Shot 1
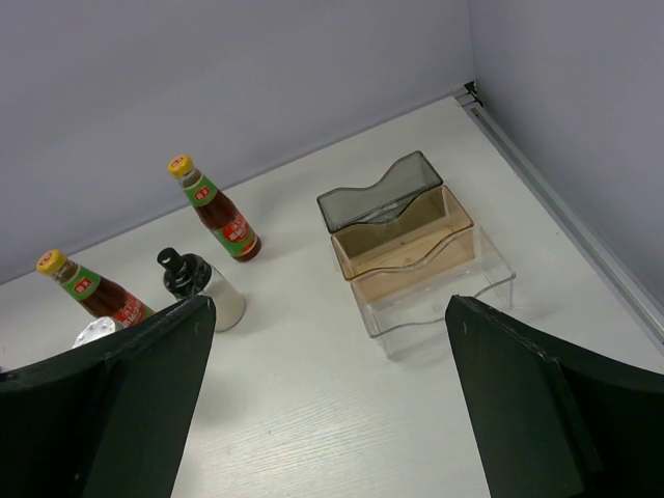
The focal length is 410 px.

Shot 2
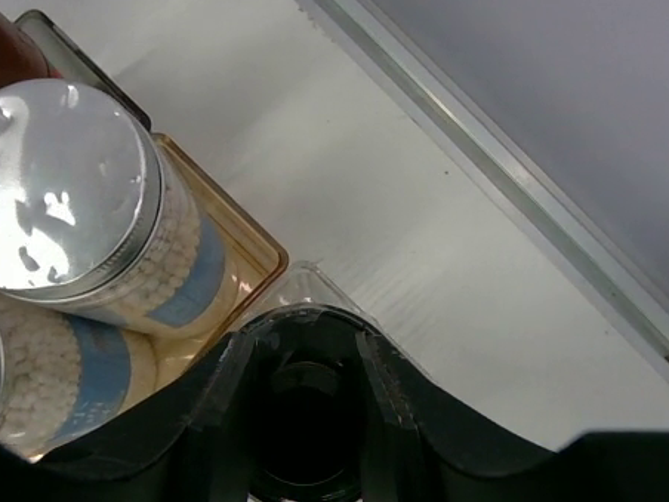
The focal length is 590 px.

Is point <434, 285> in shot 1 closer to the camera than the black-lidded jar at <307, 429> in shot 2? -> no
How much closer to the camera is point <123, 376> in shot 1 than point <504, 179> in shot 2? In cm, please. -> 22.8 cm
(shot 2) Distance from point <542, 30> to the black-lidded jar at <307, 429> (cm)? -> approx. 23.1 cm
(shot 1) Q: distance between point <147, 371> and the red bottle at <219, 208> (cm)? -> approx. 49.6 cm
